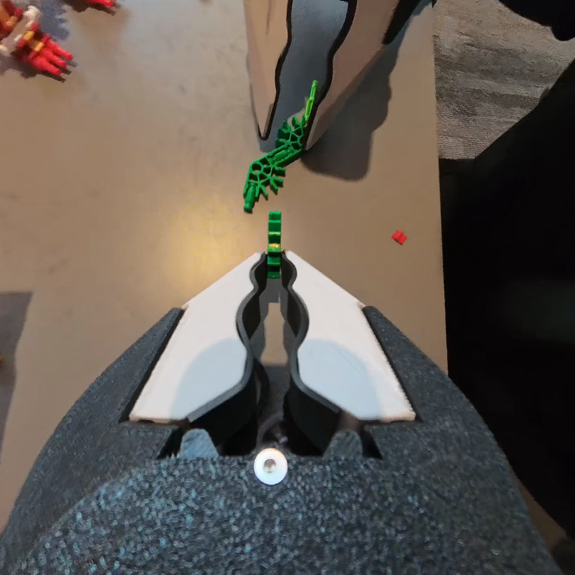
The surface at (89, 16) is how far from the camera?
=> 18.1 cm
Distance of the surface at (375, 184) from camera < 16 cm? Return a boolean.
=> False
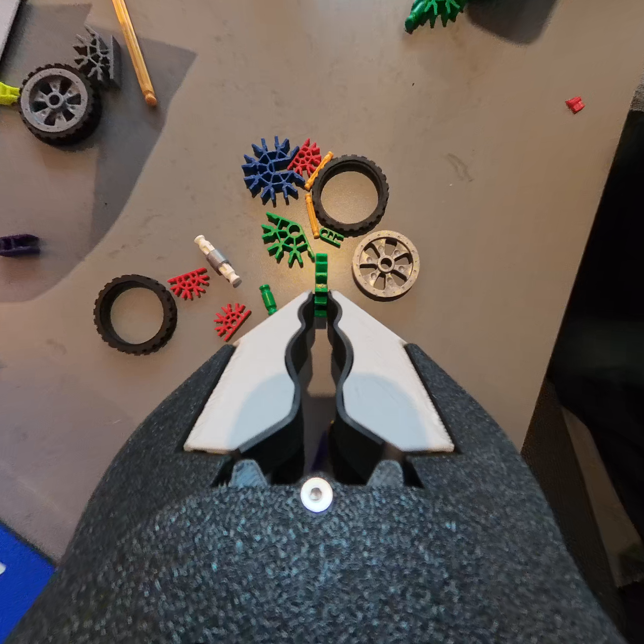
The surface at (511, 402) is how far from the camera?
=> 15.7 cm
Distance of the surface at (315, 115) from camera < 8 cm? Return a boolean.
=> False
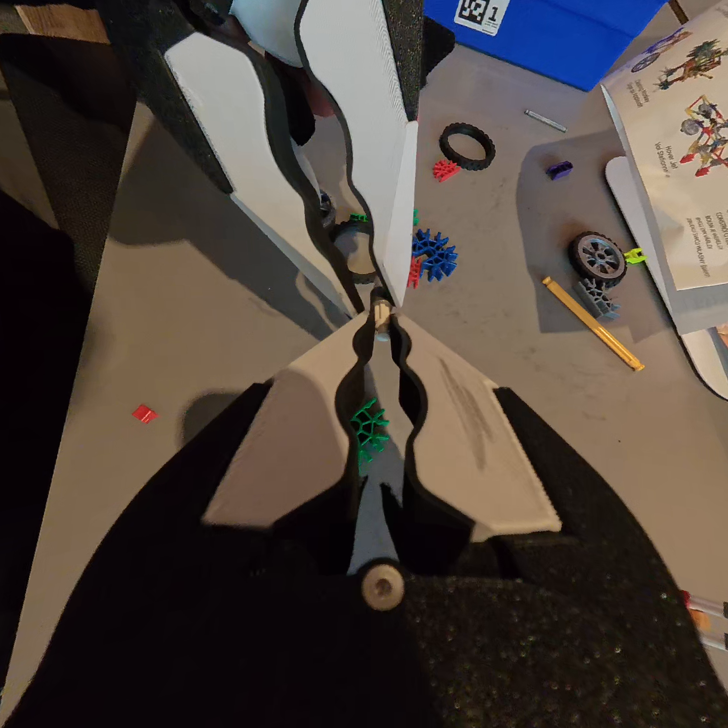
The surface at (107, 90) is how far from the camera?
=> 29.3 cm
Distance of the surface at (23, 232) from camera < 50 cm? Return a boolean.
=> True
